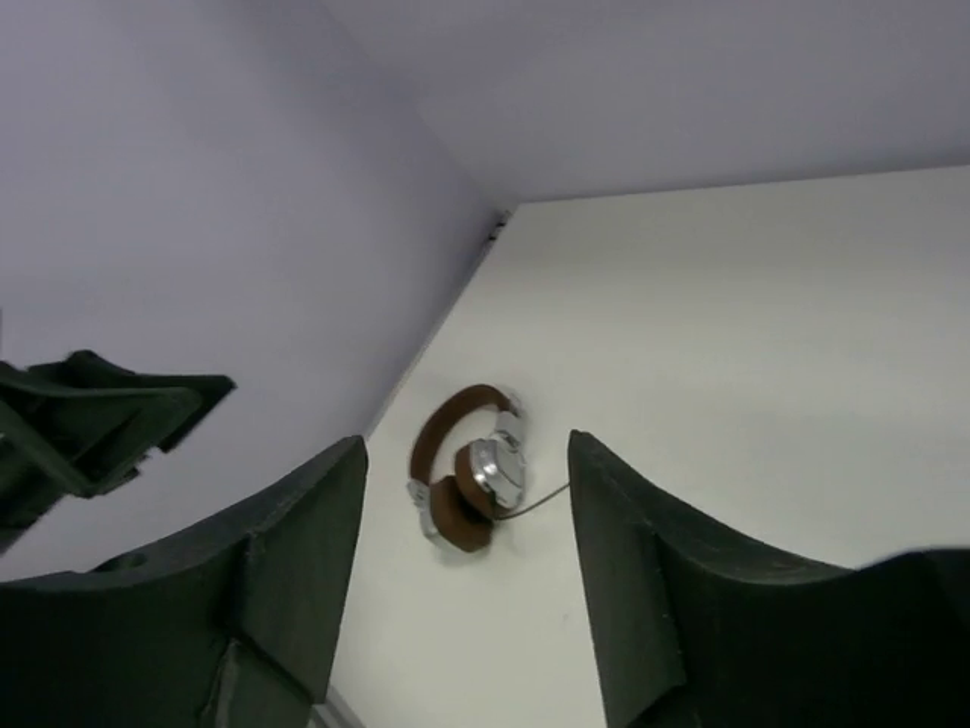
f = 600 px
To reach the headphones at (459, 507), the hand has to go left.
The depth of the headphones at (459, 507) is 23 inches.
